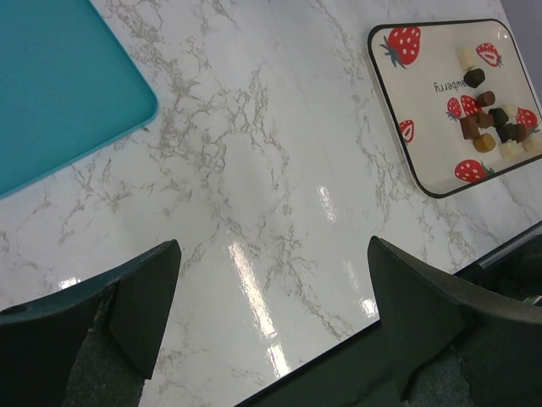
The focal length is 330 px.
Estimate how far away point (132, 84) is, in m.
0.343
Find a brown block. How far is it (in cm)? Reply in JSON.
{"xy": [469, 126], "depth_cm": 51.9}
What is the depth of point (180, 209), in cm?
34.3
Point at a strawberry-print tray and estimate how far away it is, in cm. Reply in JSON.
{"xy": [428, 97], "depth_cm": 51.1}
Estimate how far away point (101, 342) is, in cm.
8.2
